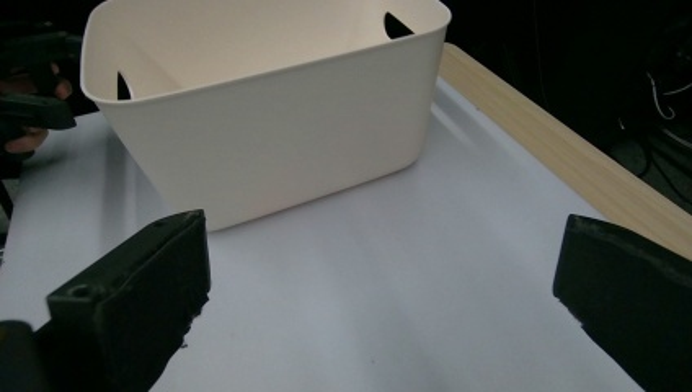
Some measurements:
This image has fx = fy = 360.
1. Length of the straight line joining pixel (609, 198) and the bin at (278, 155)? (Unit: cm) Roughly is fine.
Best guess: 34 cm.
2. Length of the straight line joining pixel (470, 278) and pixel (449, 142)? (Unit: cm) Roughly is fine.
Best guess: 17 cm.
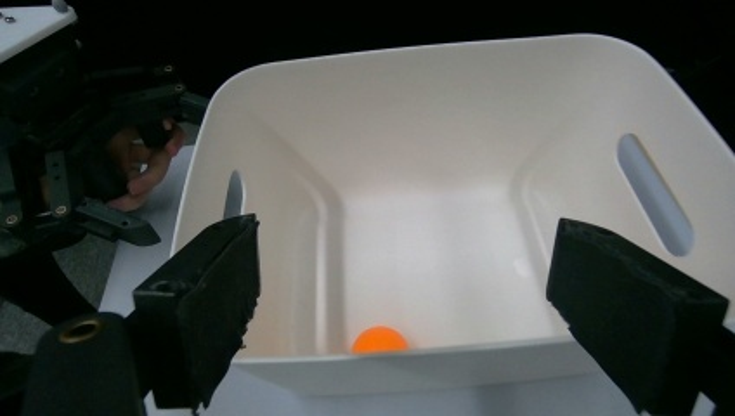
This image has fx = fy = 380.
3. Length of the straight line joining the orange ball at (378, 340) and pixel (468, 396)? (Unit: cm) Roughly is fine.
Best guess: 8 cm.
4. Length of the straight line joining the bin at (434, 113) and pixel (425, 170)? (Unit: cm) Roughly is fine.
Best guess: 6 cm.
